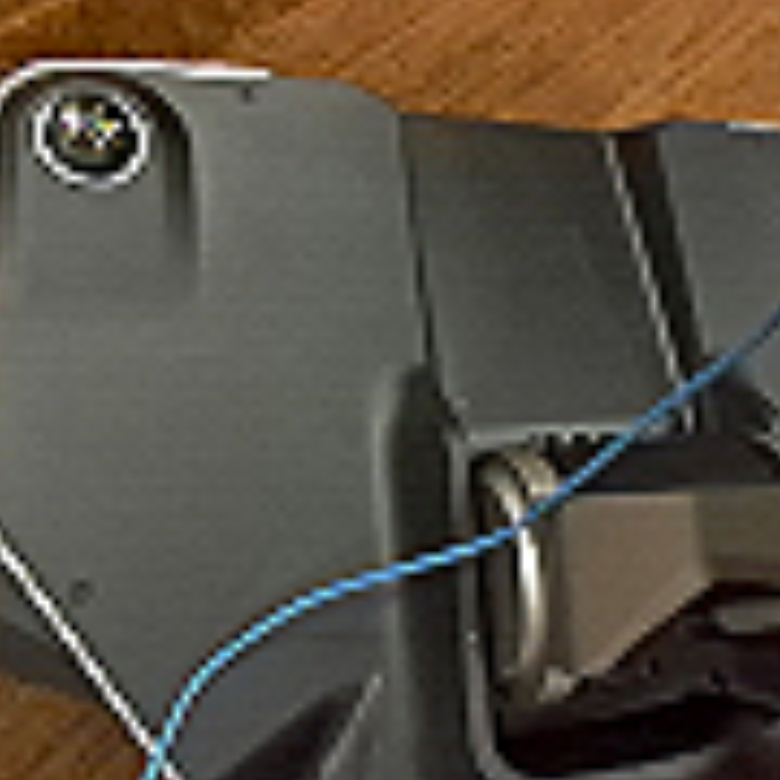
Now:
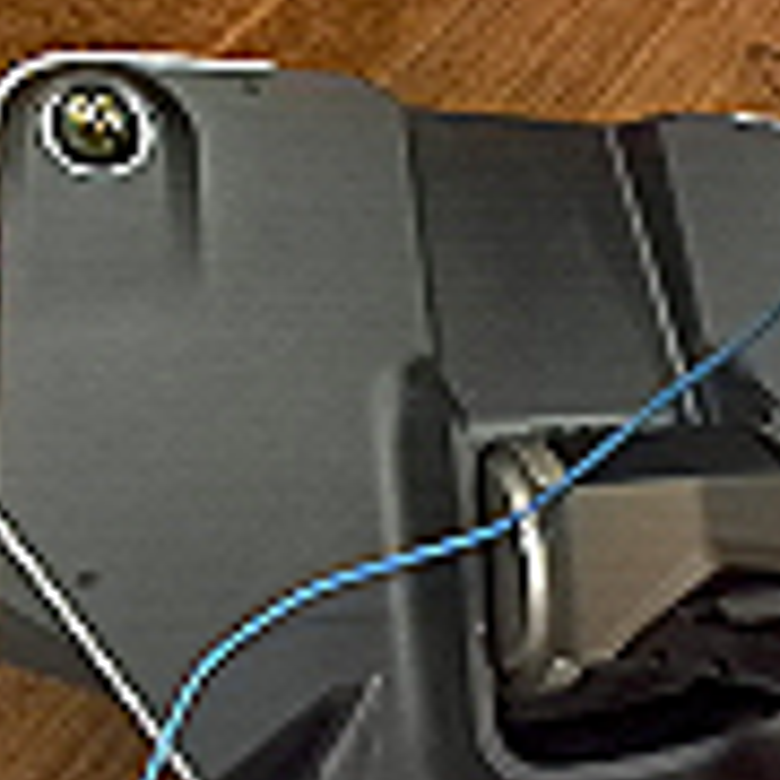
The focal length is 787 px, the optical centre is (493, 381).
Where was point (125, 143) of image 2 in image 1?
moved
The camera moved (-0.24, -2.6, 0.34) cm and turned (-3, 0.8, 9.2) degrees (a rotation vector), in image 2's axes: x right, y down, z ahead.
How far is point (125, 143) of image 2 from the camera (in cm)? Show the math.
Match in image 1: it moved, so can't triangulate
Depth: about 41.4 cm
